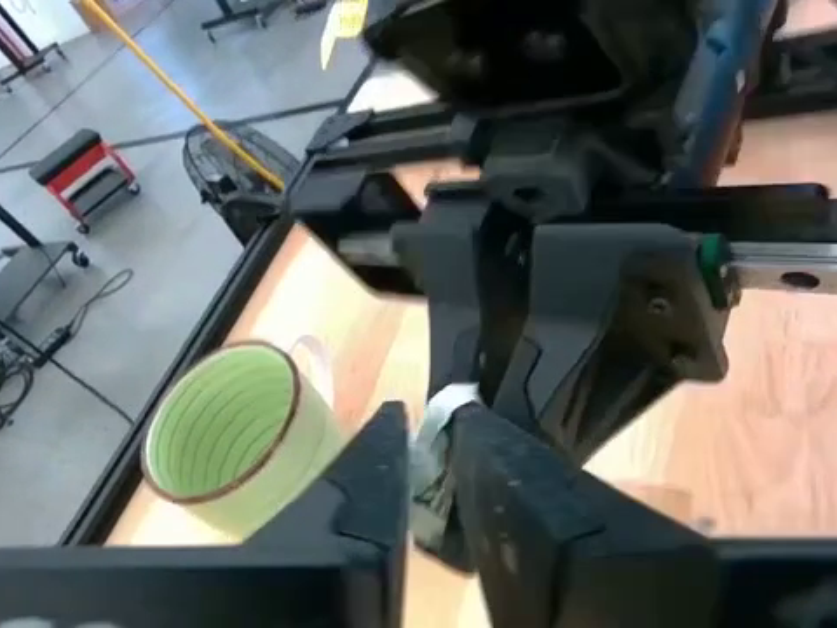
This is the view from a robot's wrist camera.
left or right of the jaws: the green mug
The lateral correction needed for the green mug is to the left.
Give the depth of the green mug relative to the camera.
From the lens, the green mug is about 32.9 cm away.
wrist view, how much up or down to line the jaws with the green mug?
For the arm to point straight at the green mug, its up/down shift in the gripper's own frame is 12.1 cm down.
